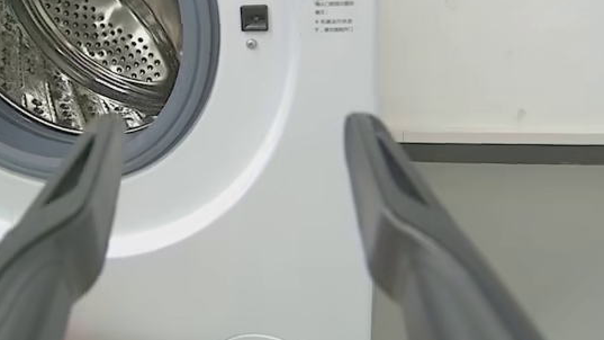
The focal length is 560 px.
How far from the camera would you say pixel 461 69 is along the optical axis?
3.482ft

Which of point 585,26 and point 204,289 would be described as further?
point 585,26

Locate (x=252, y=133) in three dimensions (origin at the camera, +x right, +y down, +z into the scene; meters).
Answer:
(-0.046, -0.033, 0.497)

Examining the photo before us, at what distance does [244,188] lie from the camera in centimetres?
51.3

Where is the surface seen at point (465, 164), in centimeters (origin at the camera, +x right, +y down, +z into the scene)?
(31.4, -1.4, 115.1)

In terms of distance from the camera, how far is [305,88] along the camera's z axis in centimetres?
45.1

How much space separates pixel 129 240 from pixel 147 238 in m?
0.021

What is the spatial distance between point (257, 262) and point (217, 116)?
15.4 centimetres

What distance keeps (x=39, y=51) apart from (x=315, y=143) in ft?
1.863

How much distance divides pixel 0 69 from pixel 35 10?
8.85 inches

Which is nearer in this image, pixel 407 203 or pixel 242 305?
pixel 407 203

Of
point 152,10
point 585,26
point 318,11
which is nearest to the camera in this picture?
point 318,11

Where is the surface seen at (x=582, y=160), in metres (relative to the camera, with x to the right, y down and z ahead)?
(0.523, -0.022, 1.131)

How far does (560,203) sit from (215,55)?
0.784m

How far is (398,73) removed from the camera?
1076 mm

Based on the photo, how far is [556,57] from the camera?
1033mm

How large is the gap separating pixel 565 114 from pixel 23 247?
1142 millimetres

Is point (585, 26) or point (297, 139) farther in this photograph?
point (585, 26)

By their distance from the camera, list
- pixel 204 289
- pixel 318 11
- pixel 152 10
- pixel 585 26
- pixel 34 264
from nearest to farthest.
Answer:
pixel 34 264
pixel 318 11
pixel 204 289
pixel 152 10
pixel 585 26

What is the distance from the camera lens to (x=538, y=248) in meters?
0.943

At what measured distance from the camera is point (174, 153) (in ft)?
1.709

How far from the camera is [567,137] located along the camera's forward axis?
3.622ft

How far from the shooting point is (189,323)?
61.3cm
